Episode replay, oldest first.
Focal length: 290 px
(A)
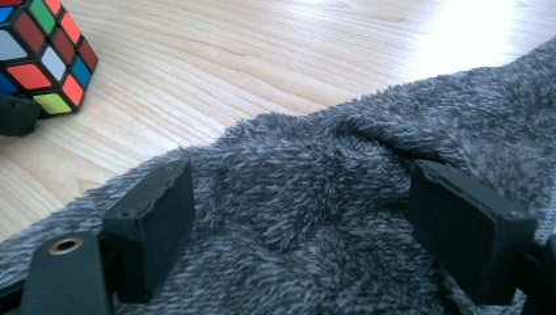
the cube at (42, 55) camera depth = 15 centimetres.
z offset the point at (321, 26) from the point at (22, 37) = 8 centimetres.
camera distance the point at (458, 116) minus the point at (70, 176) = -2 centimetres.
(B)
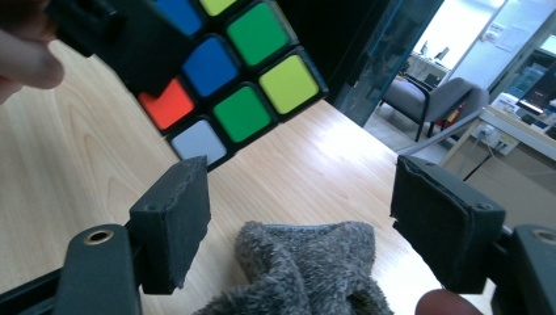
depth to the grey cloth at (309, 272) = 14 centimetres.
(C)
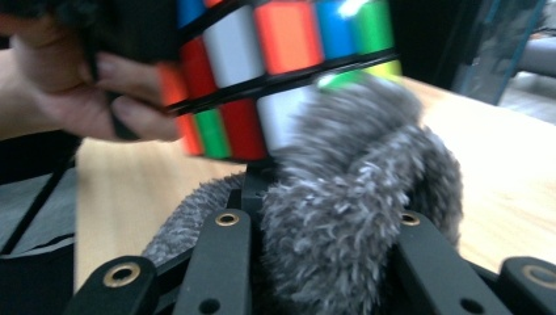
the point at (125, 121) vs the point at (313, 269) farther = The point at (125, 121).
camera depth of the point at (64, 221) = 107 centimetres.
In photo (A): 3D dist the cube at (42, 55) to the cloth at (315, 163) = 16 centimetres.
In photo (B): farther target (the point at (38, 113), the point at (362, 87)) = The point at (362, 87).
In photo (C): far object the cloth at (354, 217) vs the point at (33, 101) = The point at (33, 101).
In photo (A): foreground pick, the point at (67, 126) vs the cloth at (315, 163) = The cloth at (315, 163).
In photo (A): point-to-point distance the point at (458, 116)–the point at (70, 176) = 20 centimetres.
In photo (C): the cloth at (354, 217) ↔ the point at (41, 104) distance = 22 centimetres.
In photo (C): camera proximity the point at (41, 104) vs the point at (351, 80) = The point at (351, 80).
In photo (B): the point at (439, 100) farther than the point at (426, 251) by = 305 centimetres.
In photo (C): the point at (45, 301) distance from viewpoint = 24 centimetres.
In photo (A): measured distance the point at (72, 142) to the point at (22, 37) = 6 centimetres.
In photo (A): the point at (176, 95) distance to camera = 18 centimetres.
